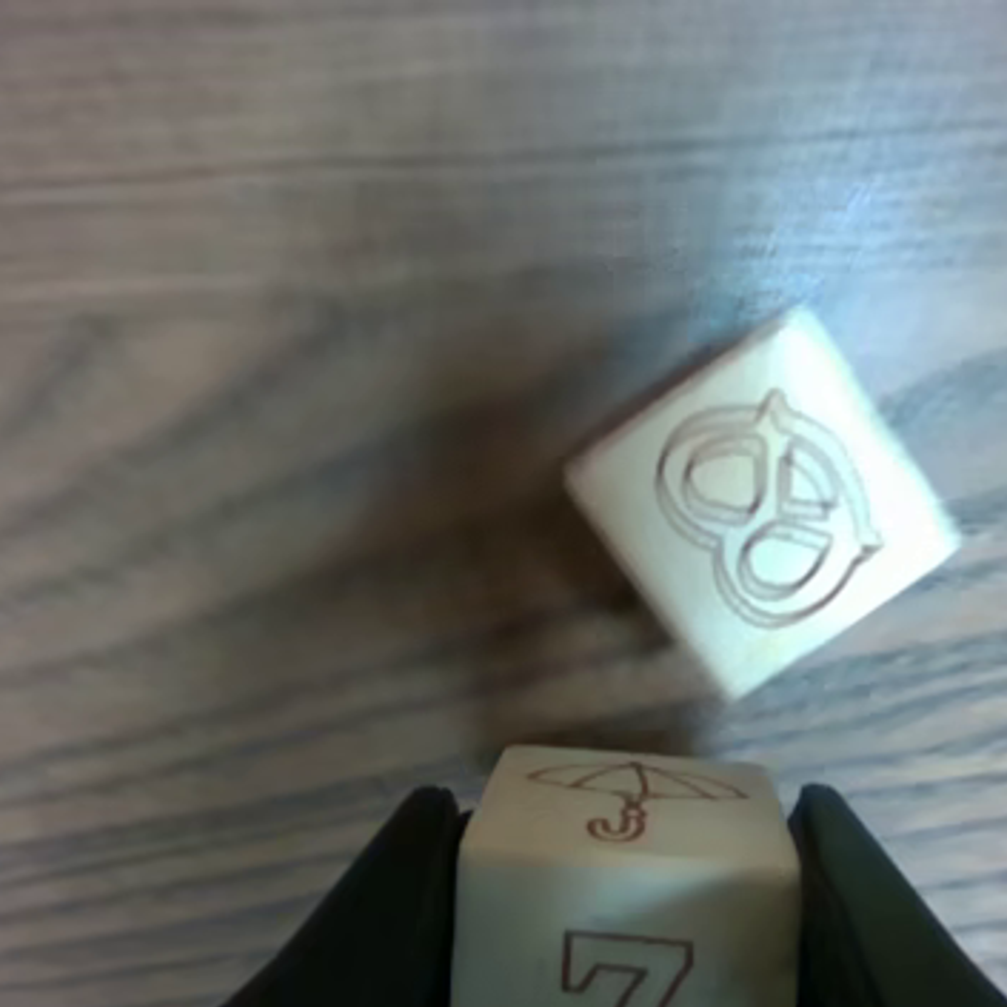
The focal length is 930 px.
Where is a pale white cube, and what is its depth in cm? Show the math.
Position in the image: (751, 494)
Opposite edges: (679, 385), (846, 626)
Size in pixels = sqrt((846 - 679)^2 + (626 - 385)^2) = 293 px
True size ≈ 3.0 cm
Distance = focal length * true size / size in pixels = 930 * 3.0 / 293 = 9.5 cm
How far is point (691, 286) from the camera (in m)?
0.121
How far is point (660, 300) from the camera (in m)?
0.121
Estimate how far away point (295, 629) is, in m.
0.128
